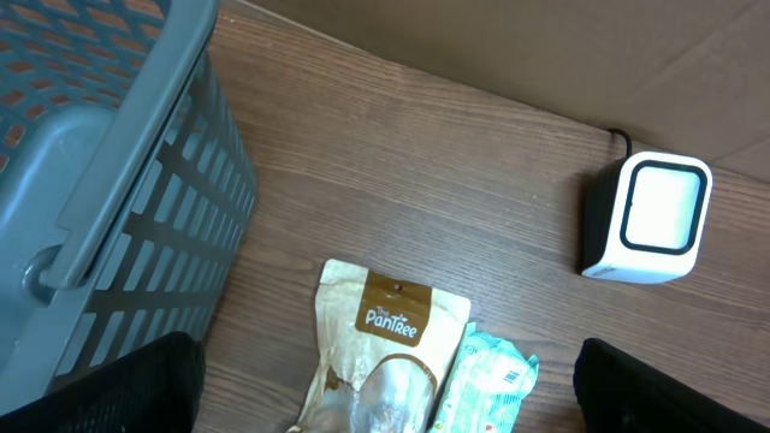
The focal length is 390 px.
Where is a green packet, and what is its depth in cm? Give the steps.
Position in the image: (493, 377)
Endpoints: (449, 376), (521, 401)
Size in pixels = sqrt((521 - 449)^2 + (401 - 376)^2) = 76 px
Physical size ≈ 7.4 cm
Depth = focal length * physical size / size in pixels = 390 * 7.4 / 76 = 38.0 cm
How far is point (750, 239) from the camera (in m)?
0.44
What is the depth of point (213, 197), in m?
0.28
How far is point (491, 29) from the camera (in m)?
0.38
